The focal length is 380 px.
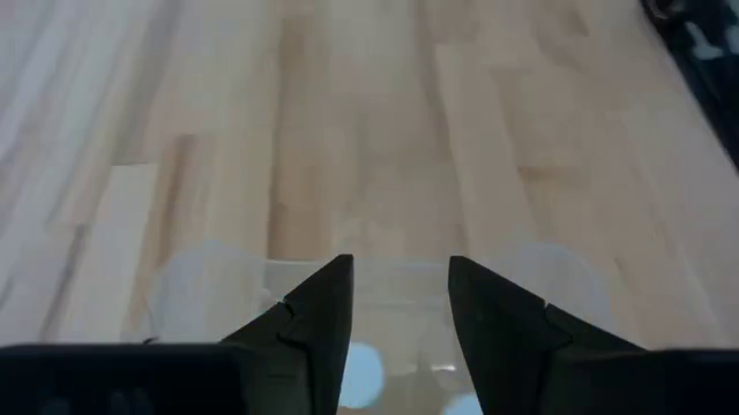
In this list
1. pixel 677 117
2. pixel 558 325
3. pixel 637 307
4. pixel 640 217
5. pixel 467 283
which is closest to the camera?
pixel 558 325

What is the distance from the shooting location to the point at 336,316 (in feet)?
0.260

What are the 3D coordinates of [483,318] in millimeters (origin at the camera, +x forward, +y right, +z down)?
(80, 24, 23)

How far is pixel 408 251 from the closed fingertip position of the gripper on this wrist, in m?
0.147

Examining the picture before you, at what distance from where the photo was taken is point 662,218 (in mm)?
258

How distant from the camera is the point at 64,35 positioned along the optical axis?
0.376 m

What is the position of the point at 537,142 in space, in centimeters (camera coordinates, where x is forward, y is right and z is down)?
(29.1, 12.9, -5.4)

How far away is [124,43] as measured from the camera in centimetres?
36.7

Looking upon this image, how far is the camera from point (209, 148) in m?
0.303

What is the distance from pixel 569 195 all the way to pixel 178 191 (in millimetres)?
292

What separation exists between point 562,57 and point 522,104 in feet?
0.230

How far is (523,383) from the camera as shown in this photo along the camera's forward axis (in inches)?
2.55

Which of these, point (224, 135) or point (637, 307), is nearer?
point (637, 307)

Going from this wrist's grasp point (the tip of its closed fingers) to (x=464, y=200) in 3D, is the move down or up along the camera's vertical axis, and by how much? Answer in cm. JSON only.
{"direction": "up", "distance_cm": 2.8}

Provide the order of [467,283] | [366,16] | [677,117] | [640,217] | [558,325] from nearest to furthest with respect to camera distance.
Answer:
[558,325] → [467,283] → [640,217] → [677,117] → [366,16]

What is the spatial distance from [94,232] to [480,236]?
0.920ft

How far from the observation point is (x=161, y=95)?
0.332m

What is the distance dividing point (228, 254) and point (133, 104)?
18.0 centimetres

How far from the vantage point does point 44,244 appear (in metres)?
0.270

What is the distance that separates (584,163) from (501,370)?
0.257 meters

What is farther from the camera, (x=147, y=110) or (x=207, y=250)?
(x=147, y=110)

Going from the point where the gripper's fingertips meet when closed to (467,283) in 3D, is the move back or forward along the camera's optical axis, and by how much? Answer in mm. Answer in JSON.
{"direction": "back", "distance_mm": 22}

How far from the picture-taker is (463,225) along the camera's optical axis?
0.861 ft

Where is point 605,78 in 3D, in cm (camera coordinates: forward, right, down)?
(31.7, 20.0, -11.4)

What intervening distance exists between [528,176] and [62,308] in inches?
13.31

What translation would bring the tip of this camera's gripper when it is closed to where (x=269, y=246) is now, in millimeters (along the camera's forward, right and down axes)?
(153, -82, 5)

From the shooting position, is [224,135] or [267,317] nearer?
[267,317]
